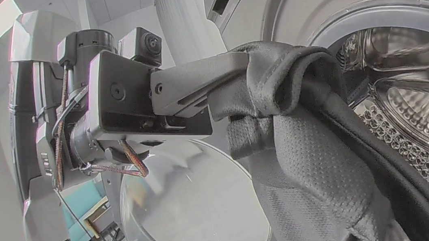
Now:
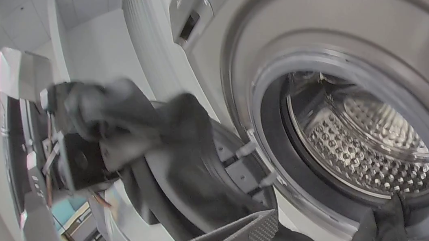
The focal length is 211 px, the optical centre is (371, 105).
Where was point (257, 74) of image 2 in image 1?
[309, 39]
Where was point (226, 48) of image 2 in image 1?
[269, 12]
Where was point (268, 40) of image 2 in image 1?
out of view
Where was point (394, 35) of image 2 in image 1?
out of view
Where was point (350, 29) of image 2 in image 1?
out of view
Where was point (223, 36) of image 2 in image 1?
out of view
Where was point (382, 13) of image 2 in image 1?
out of view
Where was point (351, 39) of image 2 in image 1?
out of view
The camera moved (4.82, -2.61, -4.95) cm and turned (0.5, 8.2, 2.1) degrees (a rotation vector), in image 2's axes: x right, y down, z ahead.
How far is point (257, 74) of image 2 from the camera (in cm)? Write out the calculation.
Same point in image 1: (309, 39)
Lens distortion: too large to triangulate
Depth by eye: about 26.5 cm
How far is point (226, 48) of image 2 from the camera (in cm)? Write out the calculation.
Same point in image 1: (269, 12)
Lens distortion: too large to triangulate
Depth by eye: about 26.5 cm
